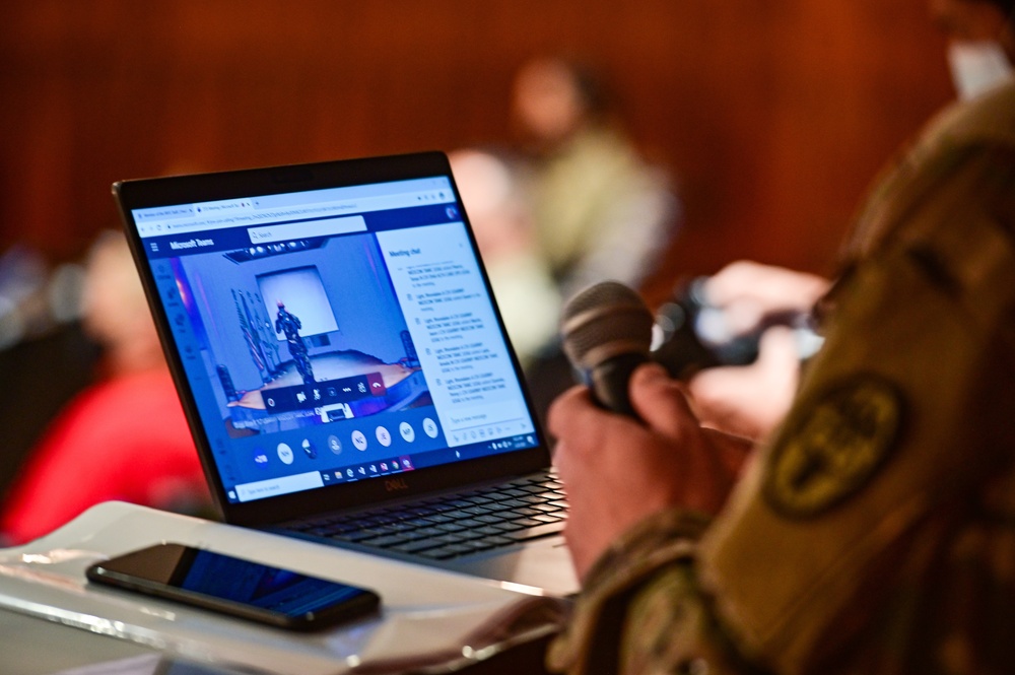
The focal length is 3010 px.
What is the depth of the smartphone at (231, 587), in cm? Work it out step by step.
Opposite edges: (112, 558), (361, 617)
True size across the view: about 15.5 cm
Size in pixels = sqrt((361 - 112)^2 + (617 - 558)^2) = 256 px
Depth = focal length * true size / size in pixels = 3010 * 15.5 / 256 = 182.2 cm
